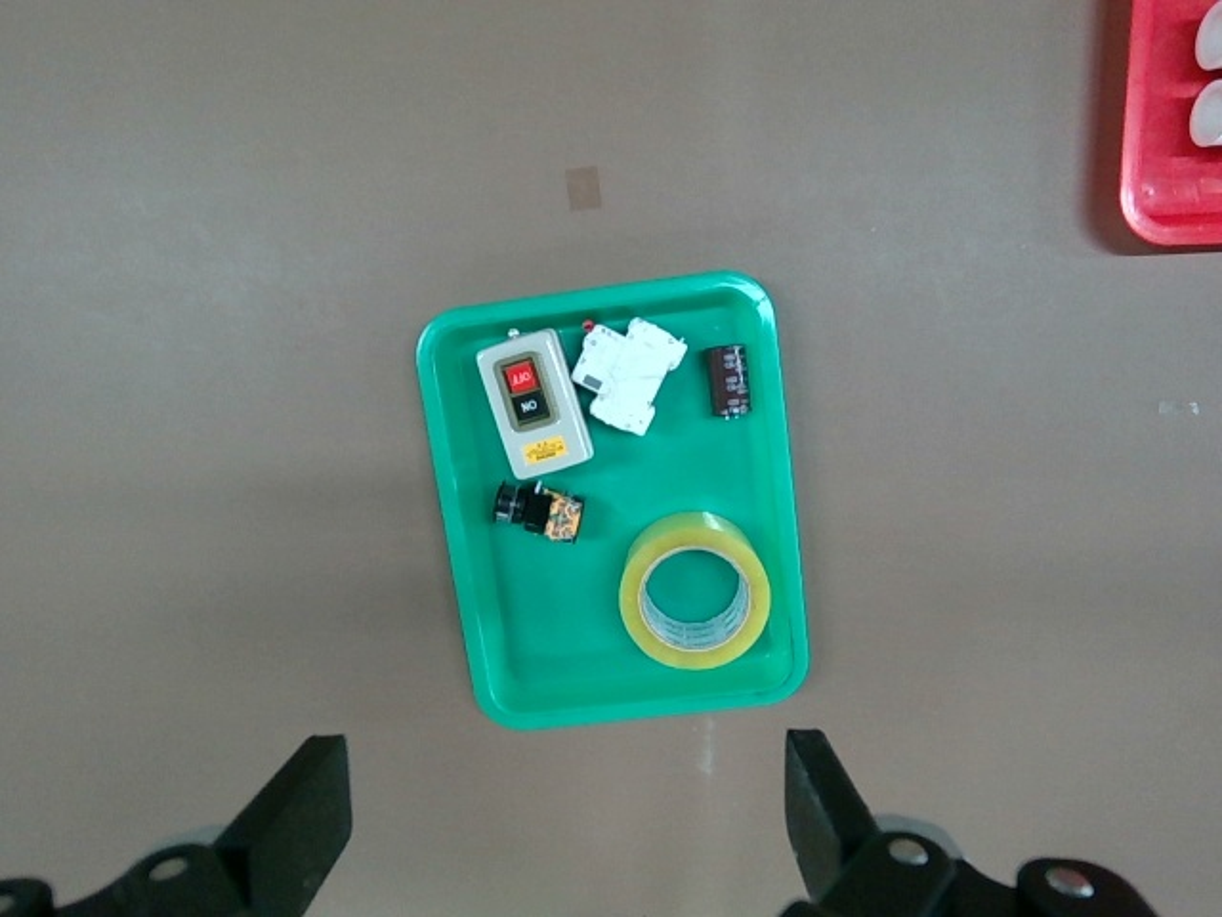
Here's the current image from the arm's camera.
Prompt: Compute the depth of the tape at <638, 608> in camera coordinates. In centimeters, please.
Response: roughly 54.1 cm

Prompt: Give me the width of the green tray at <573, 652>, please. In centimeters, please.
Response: roughly 26.2 cm

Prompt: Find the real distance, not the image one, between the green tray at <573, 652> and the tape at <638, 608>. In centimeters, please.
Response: roughly 9.3 cm

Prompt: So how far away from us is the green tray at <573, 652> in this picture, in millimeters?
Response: roughly 602 mm

